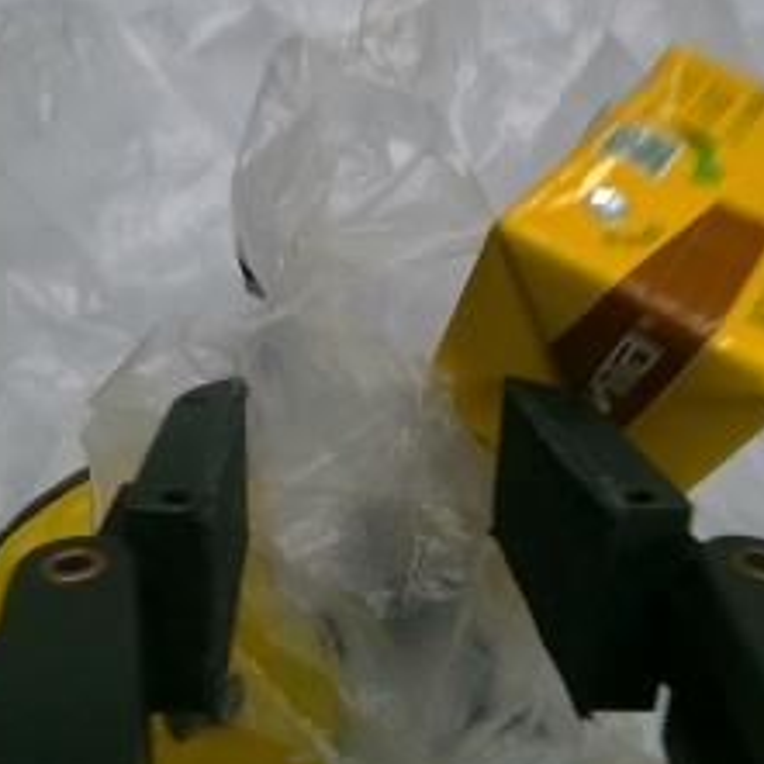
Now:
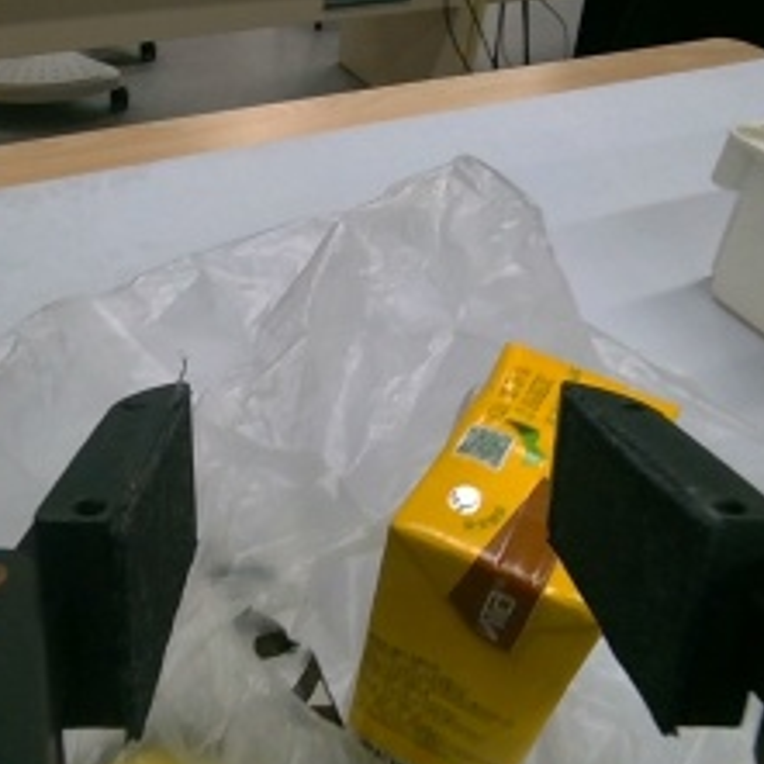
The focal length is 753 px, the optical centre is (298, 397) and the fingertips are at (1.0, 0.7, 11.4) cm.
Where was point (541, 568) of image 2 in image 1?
[711, 311]
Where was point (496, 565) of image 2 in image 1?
[642, 299]
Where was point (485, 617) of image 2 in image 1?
[602, 377]
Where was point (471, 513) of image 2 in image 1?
[616, 225]
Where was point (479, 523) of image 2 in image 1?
[626, 239]
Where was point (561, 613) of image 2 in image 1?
[729, 378]
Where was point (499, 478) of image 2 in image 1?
[658, 190]
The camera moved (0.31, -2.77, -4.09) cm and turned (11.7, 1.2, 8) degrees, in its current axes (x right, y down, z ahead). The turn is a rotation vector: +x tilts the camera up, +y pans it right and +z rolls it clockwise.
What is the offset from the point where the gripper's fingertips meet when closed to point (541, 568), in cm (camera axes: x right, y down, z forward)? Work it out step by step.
Same point in image 1: (711, 311)
Lens distortion: small
Corrected for the turn = (711, 311) rotated by (-11.7, -1.2, -8) degrees = (682, 410)
Disparity in y = 410 - 568 = -158 px
Pixels from centre = 410 - 397 = 13 px
Depth = (focal length * move down - pixels from centre * move ahead) / disparity = (753 * (-2.77) - 13 * (-4.09)) / (-158) = (-2085.81 - (-53.17)) / (-158) = -2032.64 / (-158) = 12.9 cm
Right of the camera = (x - centre x) * depth / focal length = (541 - 298) * 12.9 / 753 = 4.2 cm
Down from the camera = (y - centre y) * depth / focal length = (568 - 397) * 12.9 / 753 = 2.9 cm
Offset = (right, down, depth) - fingertips = (4.2, 2.9, 12.9) - (1.0, 0.7, 11.4) = (3.2, 2.2, 1.5) cm
Would the fingertips close on that exact spot? no
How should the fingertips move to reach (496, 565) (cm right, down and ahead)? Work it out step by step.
Same point in image 1: (642, 299)
Lens distortion: small
Corrected for the turn = (642, 299) rotated by (-11.7, -1.2, -8) degrees = (613, 408)
Disparity in y = 408 - 565 = -157 px
Pixels from centre = 408 - 397 = 11 px
Depth = (focal length * move down - pixels from centre * move ahead) / disparity = (753 * (-2.77) - 11 * (-4.09)) / (-157) = (-2085.81 - (-44.99)) / (-157) = -2040.82 / (-157) = 13.0 cm
Right of the camera = (x - centre x) * depth / focal length = (496 - 298) * 13.0 / 753 = 3.4 cm
Down from the camera = (y - centre y) * depth / focal length = (565 - 397) * 13.0 / 753 = 2.9 cm
Offset = (right, down, depth) - fingertips = (3.4, 2.9, 13.0) - (1.0, 0.7, 11.4) = (2.4, 2.2, 1.6) cm
Would the fingertips close on that exact spot? no
